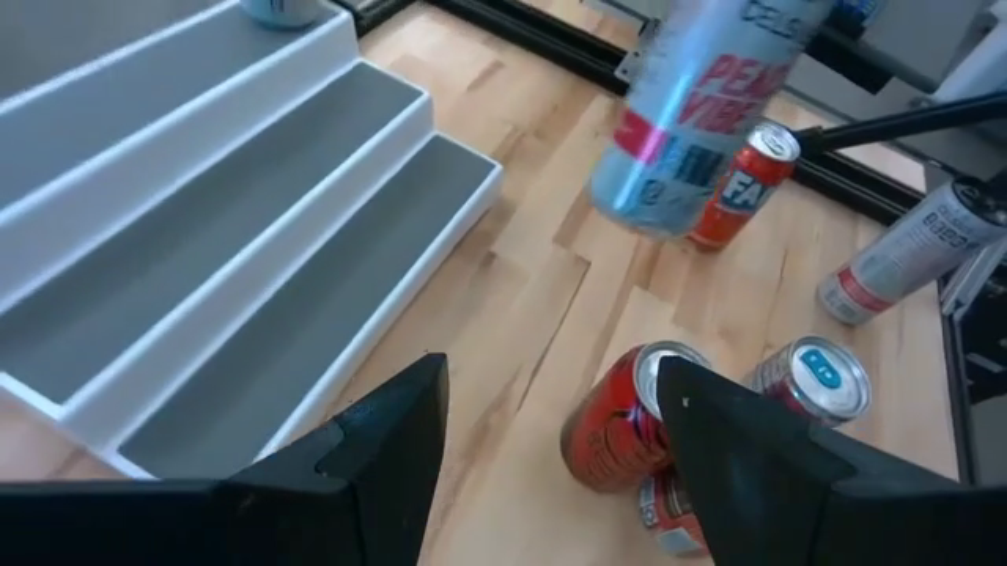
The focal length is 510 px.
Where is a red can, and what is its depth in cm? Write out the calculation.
Location: (763, 162)
Edges: (704, 249), (787, 129)
Size in the image = √((787 - 704)² + (249 - 129)²) = 146 px
Actual size ≈ 13.0 cm
Depth = focal length · actual size / size in the image = 510 · 13.0 / 146 = 45.4 cm
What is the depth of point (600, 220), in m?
0.512
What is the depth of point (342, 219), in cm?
39.1
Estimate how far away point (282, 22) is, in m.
0.380
